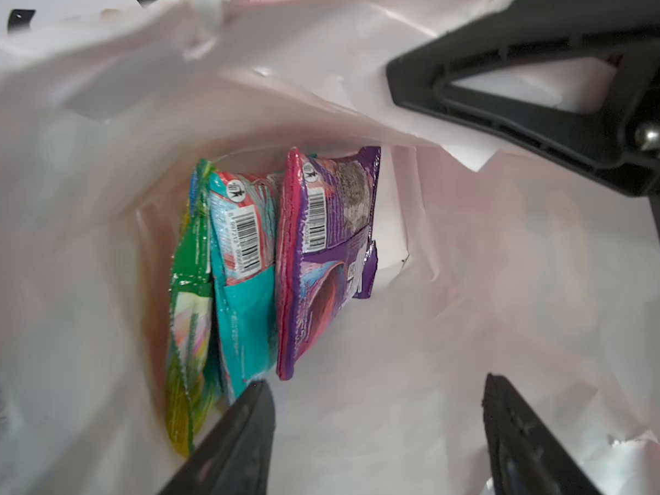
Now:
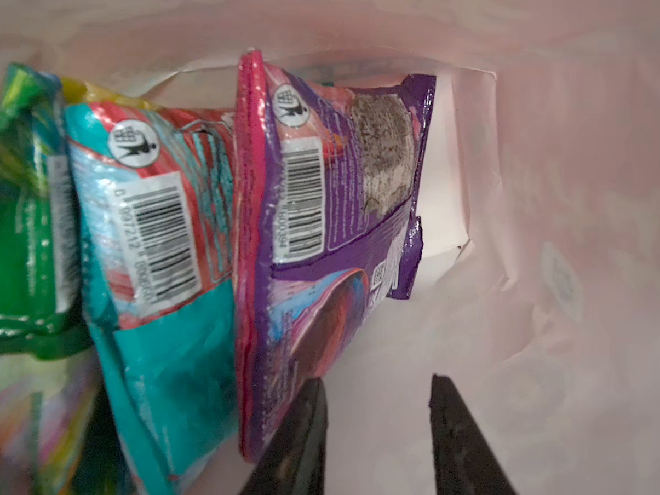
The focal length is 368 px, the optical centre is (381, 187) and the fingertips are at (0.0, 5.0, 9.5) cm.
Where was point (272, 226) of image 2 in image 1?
[302, 232]
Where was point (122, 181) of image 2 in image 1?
[231, 209]
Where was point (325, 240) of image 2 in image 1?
[326, 241]
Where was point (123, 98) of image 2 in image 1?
[228, 169]
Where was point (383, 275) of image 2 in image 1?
[354, 272]
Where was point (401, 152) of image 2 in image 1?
[362, 195]
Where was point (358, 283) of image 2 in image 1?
[342, 270]
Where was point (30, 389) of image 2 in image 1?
[193, 311]
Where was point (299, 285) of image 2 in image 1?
[314, 265]
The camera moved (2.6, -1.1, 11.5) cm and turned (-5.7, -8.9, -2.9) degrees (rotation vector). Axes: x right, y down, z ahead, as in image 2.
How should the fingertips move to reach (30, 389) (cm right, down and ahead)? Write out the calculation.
In image 1: (193, 311)
Lens distortion: small
With the camera's turn undone = (193, 311) rotated by (5.7, 8.9, 2.9) degrees = (260, 258)
Disparity in x = 260 − 30 = 230 px
Pixels from centre = 260 − 381 = -121 px
Depth = (focal length × move right − pixels from centre × move ahead) / disparity = (368 × 2.6 − (-121) × 11.5) / 230 = (956.8 − (-1391.5)) / 230 = 2348.3 / 230 = 10.2 cm
Right of the camera ≈ -9.8 cm
Down from the camera ≈ 5.2 cm
From the fingertips = (right, down, depth) − fingertips = (-9.8, 5.2, 10.2) − (0.0, 5.0, 9.5) = (-9.8, 0.2, 0.7) cm
Would closing now pinch that exact spot? no
